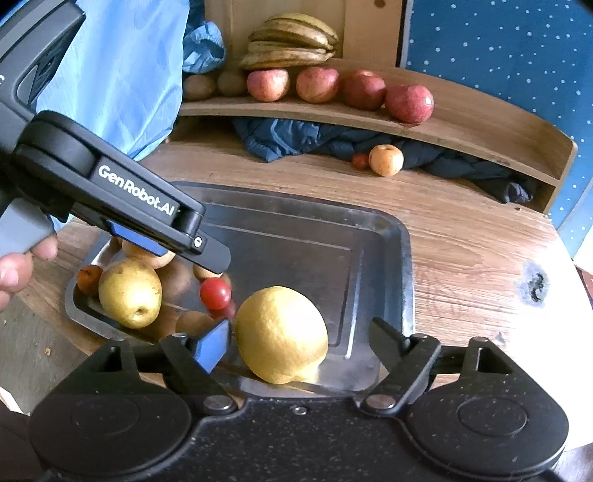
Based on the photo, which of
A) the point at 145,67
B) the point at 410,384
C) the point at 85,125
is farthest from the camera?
the point at 145,67

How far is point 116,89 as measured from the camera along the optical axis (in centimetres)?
29.7

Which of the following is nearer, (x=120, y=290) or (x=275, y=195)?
(x=120, y=290)

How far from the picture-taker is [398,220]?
26.8 cm

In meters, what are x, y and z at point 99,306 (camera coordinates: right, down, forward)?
(-0.178, 0.046, 0.198)

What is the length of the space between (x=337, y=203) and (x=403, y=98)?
0.606ft

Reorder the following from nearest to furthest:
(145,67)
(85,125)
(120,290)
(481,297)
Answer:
(120,290) < (481,297) < (85,125) < (145,67)

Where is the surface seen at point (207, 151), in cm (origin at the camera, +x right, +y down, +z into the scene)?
(-14.4, -16.3, 39.8)

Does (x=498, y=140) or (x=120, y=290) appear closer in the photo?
(x=120, y=290)

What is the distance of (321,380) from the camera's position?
172mm

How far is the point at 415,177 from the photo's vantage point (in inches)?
14.15

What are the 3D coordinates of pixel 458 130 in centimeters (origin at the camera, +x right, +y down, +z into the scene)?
(24.1, -18.9, 34.1)

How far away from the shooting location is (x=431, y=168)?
0.363m

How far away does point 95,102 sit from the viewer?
0.269 m

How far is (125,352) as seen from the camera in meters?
0.071

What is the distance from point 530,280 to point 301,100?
1.322ft

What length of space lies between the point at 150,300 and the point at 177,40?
42.8 centimetres

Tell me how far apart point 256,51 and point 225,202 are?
265 millimetres

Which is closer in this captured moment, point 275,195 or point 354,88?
point 275,195

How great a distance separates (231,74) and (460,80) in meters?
0.377

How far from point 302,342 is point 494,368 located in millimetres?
96

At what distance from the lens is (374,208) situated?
305 mm

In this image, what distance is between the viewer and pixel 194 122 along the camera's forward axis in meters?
0.469
